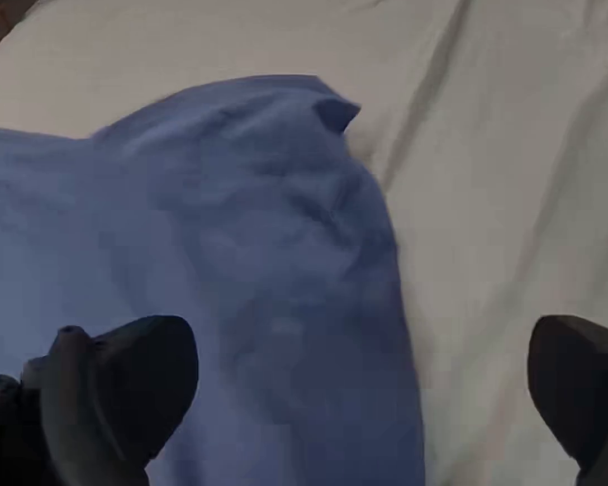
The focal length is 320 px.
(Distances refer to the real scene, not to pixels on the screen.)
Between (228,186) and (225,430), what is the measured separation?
0.139 meters

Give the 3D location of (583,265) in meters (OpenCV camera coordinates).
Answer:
(0.166, 0.024, 0.143)

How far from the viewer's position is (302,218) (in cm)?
17.9

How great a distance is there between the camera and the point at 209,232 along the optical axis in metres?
0.186

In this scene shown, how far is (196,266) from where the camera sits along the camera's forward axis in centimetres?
17.8

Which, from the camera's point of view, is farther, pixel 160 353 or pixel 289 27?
pixel 289 27

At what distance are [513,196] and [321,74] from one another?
0.181 m

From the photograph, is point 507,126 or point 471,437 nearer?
point 471,437

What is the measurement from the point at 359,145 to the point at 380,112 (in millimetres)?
36

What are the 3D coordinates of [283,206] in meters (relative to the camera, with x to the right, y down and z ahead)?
(-0.012, -0.021, 0.183)

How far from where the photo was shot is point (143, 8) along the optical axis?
0.389 metres

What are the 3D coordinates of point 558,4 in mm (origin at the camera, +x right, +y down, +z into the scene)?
(352, -323, 252)

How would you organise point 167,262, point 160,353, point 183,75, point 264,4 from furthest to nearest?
point 264,4 > point 183,75 > point 167,262 > point 160,353

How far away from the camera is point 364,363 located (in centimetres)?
14.7

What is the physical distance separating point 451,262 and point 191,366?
5.41 inches

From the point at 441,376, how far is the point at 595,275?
11.6 centimetres

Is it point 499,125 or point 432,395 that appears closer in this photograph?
point 432,395

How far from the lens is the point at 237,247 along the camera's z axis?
17.9 cm

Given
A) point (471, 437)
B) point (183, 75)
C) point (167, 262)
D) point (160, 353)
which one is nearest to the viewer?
point (160, 353)

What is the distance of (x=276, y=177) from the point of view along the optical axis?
18.9 centimetres

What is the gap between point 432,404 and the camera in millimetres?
138

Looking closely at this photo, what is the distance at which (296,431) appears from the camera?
0.455 feet

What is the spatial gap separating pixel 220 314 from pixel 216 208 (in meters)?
0.064
